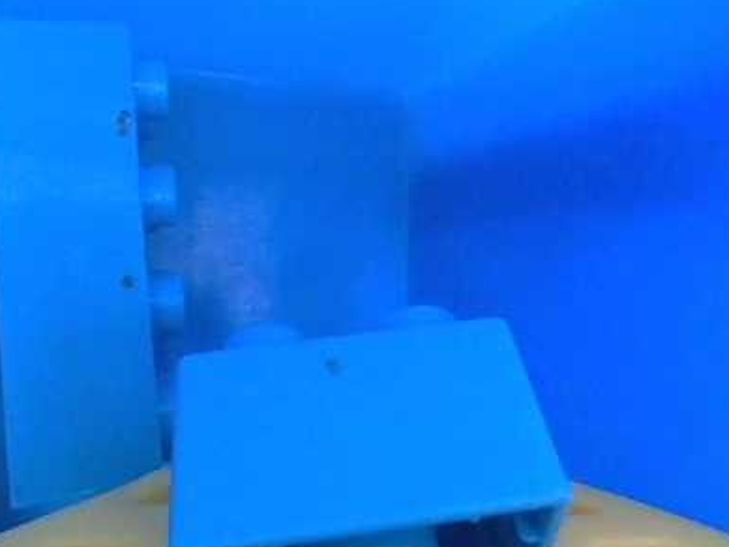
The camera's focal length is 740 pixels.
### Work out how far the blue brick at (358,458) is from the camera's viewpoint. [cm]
6.0 centimetres.

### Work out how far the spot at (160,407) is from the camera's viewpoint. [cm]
10.6 centimetres.

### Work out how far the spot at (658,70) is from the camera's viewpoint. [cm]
8.7 centimetres.

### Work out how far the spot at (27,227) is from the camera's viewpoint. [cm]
9.2 centimetres.

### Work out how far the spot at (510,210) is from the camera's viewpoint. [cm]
11.8 centimetres.

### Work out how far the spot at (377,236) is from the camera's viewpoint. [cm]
14.4 centimetres.

